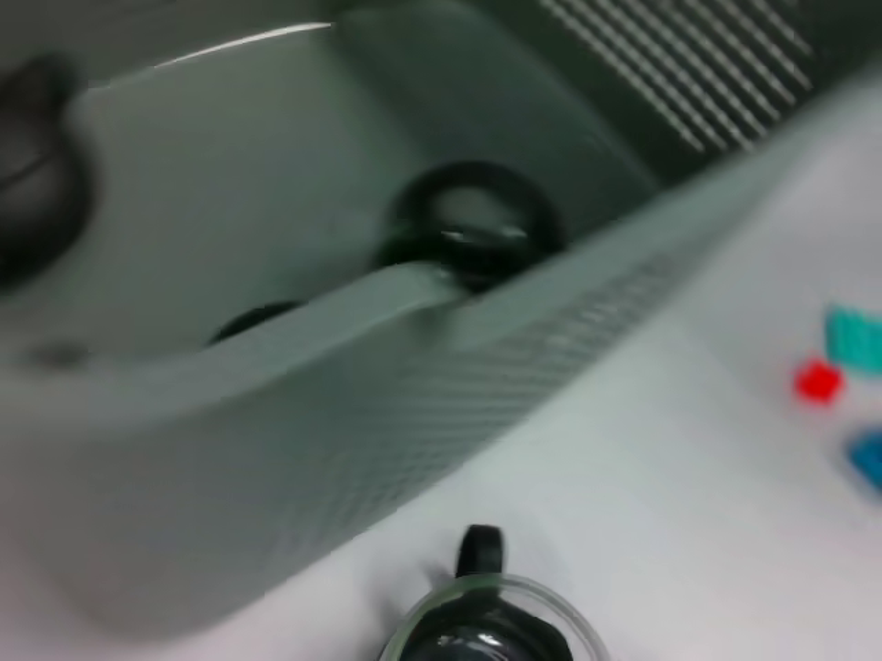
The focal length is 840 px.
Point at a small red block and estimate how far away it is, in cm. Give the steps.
Location: (819, 382)
Endpoints: (799, 373), (839, 393)
Size in pixels = sqrt((839 - 799)^2 + (393 - 373)^2) = 45 px
Physical size: about 2.0 cm
Distance from the camera = focal length * physical size / size in pixels = 840 * 2.0 / 45 = 37.3 cm
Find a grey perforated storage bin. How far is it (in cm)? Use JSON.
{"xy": [338, 416], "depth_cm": 18.4}
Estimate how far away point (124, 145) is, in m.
0.39
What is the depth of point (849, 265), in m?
0.45
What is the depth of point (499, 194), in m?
0.33
